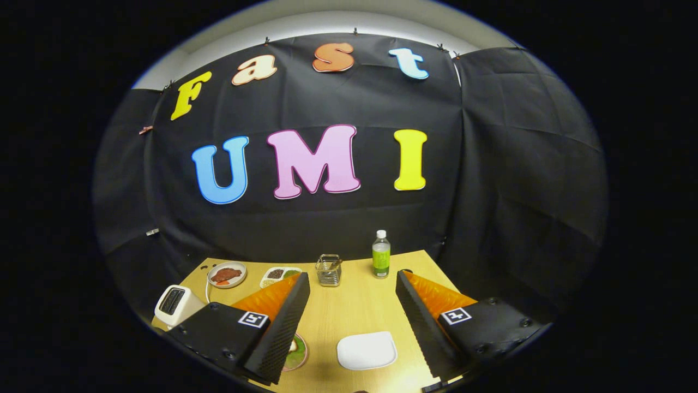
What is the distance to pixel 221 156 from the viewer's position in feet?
2.089

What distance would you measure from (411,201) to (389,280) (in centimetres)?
44.5

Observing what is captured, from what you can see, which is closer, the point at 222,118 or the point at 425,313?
the point at 425,313

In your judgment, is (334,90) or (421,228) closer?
(334,90)

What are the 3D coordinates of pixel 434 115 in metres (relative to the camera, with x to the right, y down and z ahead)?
(0.404, -0.511, 0.740)

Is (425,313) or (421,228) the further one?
(421,228)

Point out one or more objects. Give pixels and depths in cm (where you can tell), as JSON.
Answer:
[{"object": "wire basket", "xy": [329, 269]}, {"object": "light wooden table", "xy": [349, 316], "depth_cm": 43.7}, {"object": "round plate", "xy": [298, 352]}, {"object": "white boxy toaster", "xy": [175, 304]}, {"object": "white cap", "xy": [381, 234], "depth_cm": 58.2}]

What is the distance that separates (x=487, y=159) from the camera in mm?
702

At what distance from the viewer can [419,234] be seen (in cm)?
90.5

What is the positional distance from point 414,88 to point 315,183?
0.735 metres

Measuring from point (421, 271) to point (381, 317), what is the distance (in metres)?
0.295

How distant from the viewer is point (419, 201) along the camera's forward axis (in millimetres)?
850

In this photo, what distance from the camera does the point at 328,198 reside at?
2.532 ft

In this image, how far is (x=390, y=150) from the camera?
75.7 cm

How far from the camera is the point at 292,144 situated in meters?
0.683

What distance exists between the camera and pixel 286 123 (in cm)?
65.4

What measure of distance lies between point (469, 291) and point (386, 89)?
134.1 centimetres

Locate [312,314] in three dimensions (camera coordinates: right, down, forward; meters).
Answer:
(-0.132, 0.395, 0.445)
